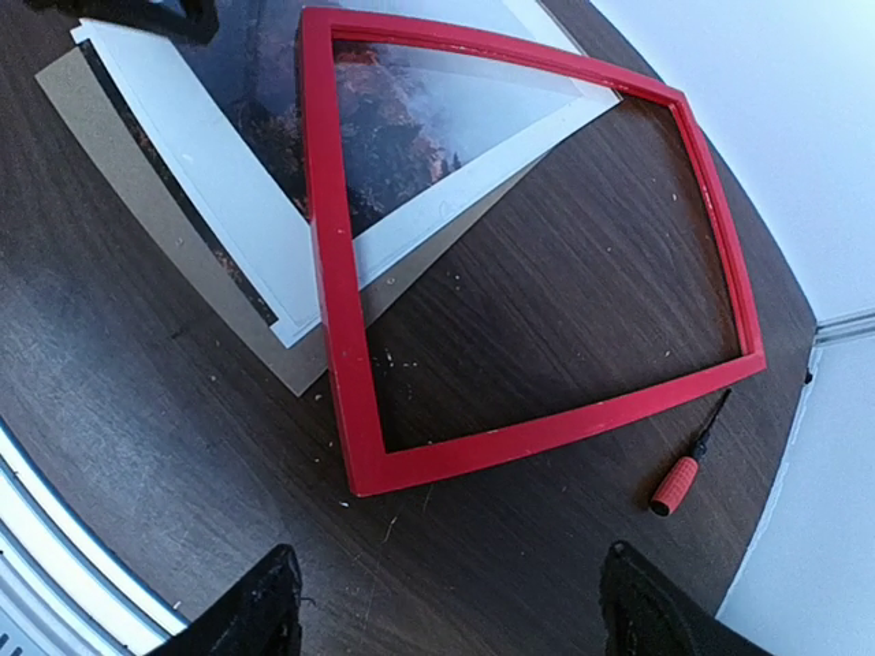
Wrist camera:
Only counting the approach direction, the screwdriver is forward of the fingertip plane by 190 millimetres.
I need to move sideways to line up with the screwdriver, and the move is 187 millimetres to the right.
